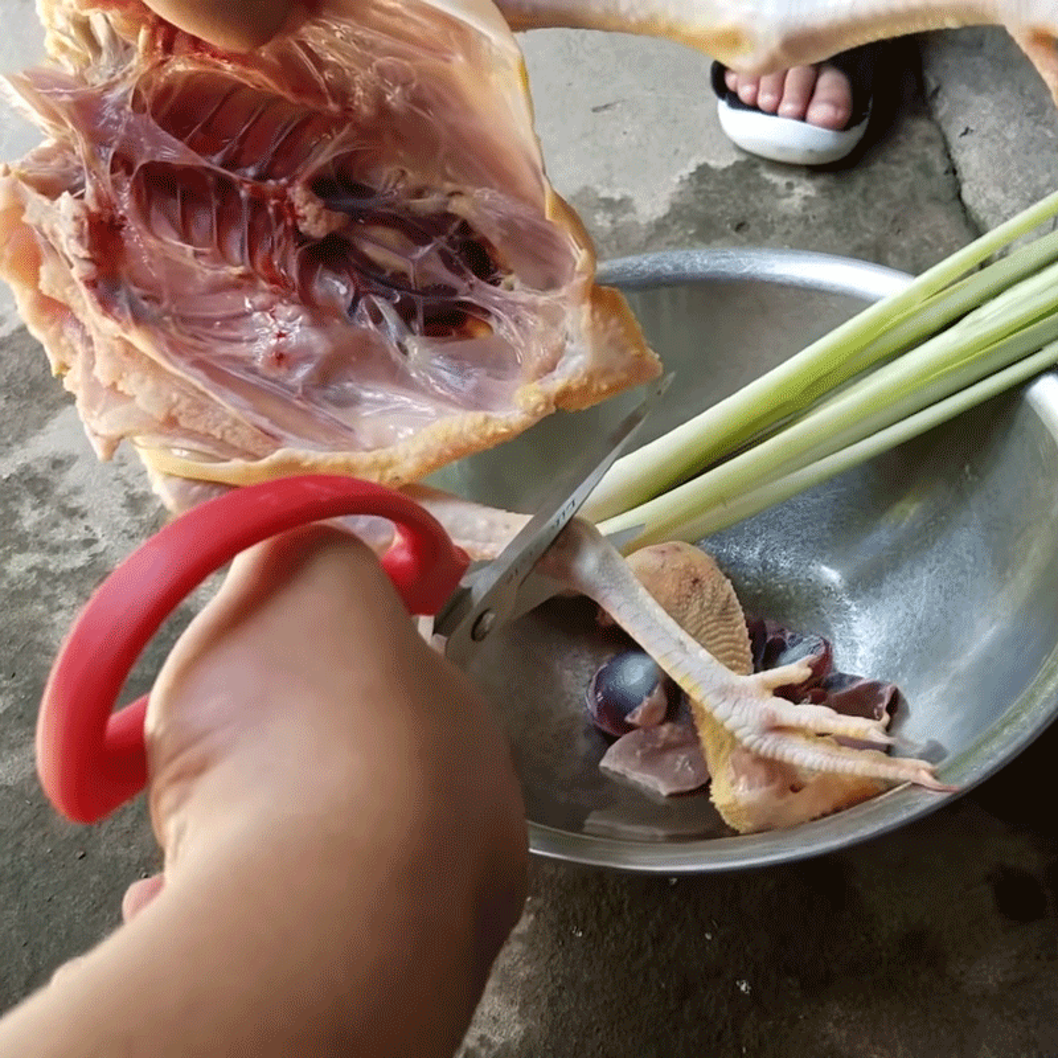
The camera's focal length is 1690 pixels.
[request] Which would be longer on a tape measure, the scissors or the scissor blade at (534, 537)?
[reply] scissors
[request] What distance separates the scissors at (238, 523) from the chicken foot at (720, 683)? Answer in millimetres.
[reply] 183
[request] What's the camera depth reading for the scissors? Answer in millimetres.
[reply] 435
